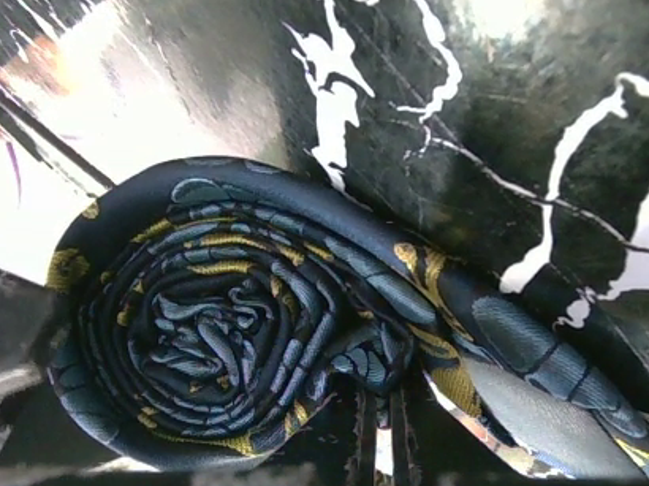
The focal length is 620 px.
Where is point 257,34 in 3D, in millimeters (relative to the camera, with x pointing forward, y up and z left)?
(88, 28, 9)

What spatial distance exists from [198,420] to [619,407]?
0.077m

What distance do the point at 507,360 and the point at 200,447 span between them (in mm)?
63

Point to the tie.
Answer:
[214,312]

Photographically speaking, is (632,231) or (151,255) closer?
(632,231)

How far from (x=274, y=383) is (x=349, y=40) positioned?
0.068 meters

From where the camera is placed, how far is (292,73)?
3.52 inches

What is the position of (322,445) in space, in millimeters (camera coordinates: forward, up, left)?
(87, -29, 0)

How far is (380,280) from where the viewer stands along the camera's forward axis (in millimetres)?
109

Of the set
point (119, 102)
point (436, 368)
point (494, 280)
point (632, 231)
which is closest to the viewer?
point (632, 231)

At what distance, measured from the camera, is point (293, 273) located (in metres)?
0.116

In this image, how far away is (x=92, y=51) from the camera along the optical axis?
0.159m

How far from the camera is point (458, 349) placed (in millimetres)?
110

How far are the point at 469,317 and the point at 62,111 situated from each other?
0.227m

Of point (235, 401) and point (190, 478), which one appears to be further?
point (235, 401)

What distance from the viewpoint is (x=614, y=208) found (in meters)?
0.060

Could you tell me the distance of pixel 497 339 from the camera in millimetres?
93

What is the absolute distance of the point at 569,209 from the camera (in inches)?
2.61
